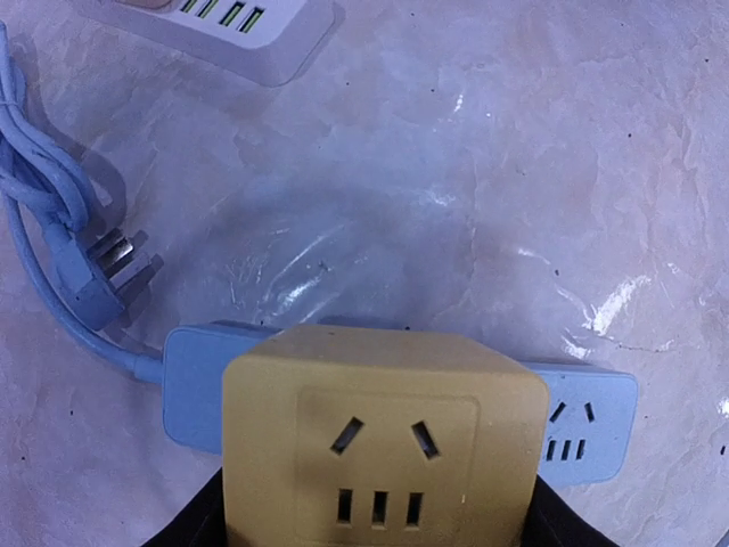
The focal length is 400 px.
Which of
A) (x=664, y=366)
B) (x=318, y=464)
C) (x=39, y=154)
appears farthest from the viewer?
(x=664, y=366)

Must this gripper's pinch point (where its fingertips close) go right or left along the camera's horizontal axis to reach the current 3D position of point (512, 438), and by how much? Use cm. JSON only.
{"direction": "right", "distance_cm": 2.5}

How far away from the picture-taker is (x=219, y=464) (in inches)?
5.89

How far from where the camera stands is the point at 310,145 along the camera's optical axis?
0.503 ft

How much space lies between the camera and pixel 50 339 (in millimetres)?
152

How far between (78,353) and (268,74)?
0.151 metres

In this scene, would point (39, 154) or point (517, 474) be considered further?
point (39, 154)

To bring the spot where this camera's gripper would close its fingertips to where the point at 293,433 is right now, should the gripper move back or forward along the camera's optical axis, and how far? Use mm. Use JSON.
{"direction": "back", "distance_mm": 31}

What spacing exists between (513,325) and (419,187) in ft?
0.214

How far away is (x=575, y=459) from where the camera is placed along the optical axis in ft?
0.392

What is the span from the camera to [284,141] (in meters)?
0.153

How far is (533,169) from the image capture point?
152mm

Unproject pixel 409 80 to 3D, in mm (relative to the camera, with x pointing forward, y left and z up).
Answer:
(154, -18, 80)

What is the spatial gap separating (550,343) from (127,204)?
0.619ft

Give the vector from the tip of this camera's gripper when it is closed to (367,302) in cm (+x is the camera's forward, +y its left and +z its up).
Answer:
(5.7, 0.1, 4.0)

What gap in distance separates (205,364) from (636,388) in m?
0.153

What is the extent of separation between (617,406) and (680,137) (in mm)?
139

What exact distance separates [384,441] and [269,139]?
12.9 cm

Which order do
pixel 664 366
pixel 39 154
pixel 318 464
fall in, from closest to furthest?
pixel 318 464, pixel 39 154, pixel 664 366

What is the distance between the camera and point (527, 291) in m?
0.151

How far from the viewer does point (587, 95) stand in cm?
15.3

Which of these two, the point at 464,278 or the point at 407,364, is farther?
the point at 464,278

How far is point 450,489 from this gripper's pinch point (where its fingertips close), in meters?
0.036

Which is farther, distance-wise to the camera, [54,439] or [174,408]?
[54,439]

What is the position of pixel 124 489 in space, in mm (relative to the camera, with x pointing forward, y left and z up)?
(150, 116, -103)

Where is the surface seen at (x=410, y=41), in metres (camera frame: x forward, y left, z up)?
(0.154, -0.019, 0.101)

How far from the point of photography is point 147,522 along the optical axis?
0.149 metres
